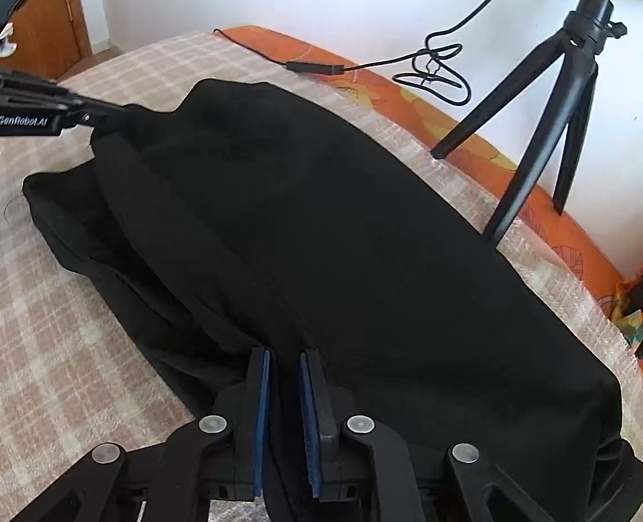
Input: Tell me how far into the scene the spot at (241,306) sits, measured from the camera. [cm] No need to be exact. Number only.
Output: 15
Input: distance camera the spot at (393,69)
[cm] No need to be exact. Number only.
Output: 36
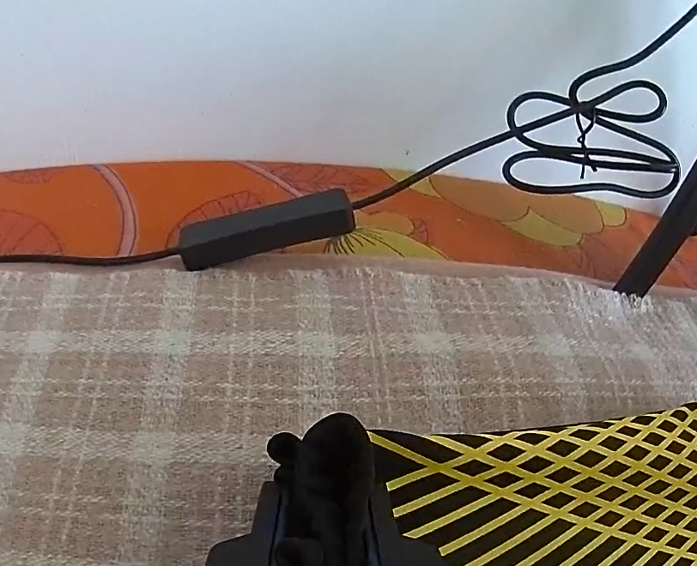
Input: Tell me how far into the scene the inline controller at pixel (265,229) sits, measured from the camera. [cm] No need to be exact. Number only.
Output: 20
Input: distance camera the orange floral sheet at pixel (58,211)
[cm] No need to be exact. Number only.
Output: 23
